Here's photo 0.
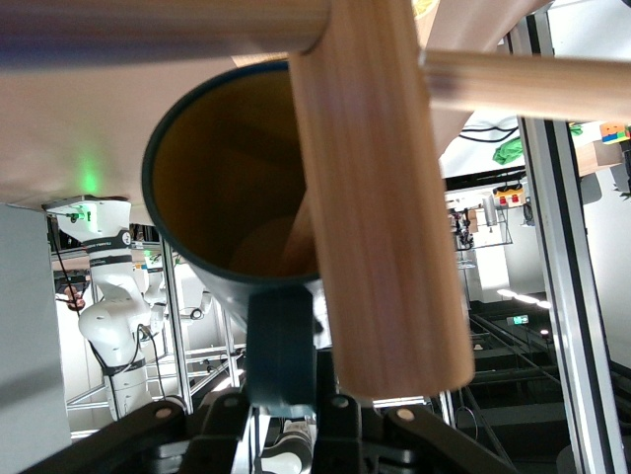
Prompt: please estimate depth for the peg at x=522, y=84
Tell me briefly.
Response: Close to 63 millimeters.

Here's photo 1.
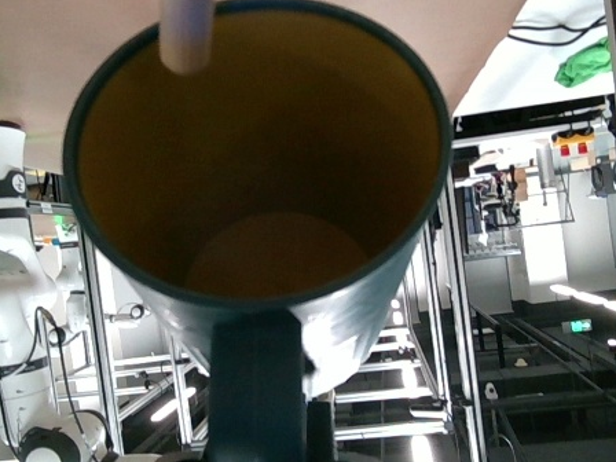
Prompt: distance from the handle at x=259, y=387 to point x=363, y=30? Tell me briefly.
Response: Somewhere around 90 millimeters.

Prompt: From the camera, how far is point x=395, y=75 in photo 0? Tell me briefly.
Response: About 62 millimeters.

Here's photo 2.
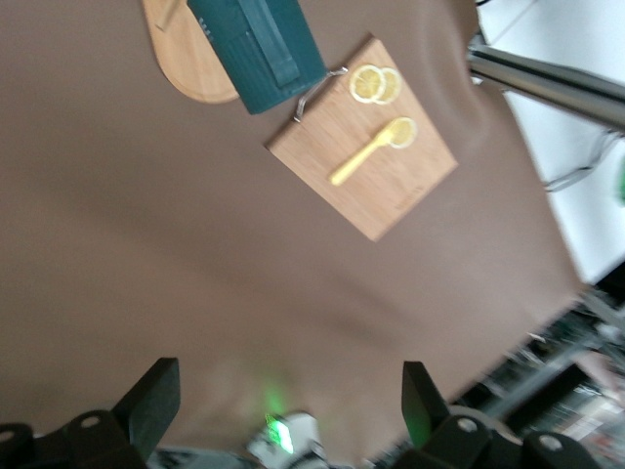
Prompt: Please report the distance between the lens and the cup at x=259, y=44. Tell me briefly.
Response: Depth: 267 millimeters.

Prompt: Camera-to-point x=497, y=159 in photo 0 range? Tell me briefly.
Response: Its depth is about 1233 millimeters.

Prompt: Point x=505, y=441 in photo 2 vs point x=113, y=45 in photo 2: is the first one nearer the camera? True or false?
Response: true

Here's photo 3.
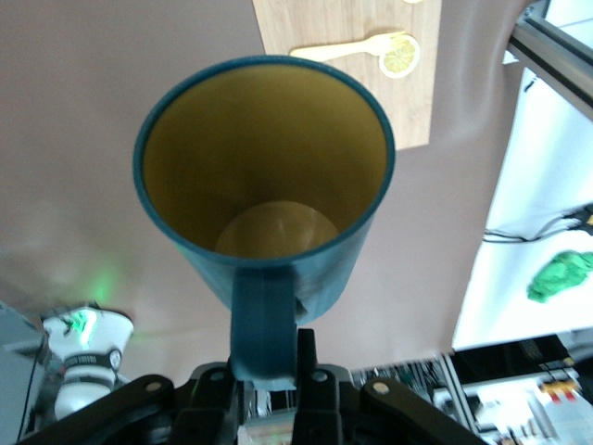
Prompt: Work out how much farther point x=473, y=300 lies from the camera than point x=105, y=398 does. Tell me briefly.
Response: 1004 millimeters farther.

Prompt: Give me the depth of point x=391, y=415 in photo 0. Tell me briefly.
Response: 110 millimeters, roughly.

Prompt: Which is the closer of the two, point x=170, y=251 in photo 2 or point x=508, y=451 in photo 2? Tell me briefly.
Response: Point x=508, y=451 in photo 2 is the nearer one.

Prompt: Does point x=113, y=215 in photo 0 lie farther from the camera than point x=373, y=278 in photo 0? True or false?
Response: true

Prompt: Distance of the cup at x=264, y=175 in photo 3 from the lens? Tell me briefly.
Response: It's about 183 millimeters away.

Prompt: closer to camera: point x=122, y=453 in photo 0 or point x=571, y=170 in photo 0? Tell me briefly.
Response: It looks like point x=122, y=453 in photo 0 is nearer.

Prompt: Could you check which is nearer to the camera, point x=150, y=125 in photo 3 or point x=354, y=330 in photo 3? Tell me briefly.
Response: Point x=150, y=125 in photo 3 is nearer.

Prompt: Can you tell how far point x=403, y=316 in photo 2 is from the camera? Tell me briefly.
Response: Point x=403, y=316 in photo 2 sits about 1078 millimeters away.

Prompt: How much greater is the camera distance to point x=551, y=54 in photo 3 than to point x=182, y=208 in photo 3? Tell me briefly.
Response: Looks like 292 millimeters.

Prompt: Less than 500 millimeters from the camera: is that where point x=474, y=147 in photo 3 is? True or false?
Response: false

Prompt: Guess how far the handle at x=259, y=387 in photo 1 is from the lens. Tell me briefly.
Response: 100 millimeters, roughly.

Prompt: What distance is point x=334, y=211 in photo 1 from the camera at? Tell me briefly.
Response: I'd estimate 195 millimeters.

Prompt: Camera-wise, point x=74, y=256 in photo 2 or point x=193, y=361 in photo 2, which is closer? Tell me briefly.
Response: Point x=74, y=256 in photo 2 is closest.

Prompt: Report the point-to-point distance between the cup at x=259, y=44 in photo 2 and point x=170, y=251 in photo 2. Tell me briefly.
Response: approx 484 millimeters

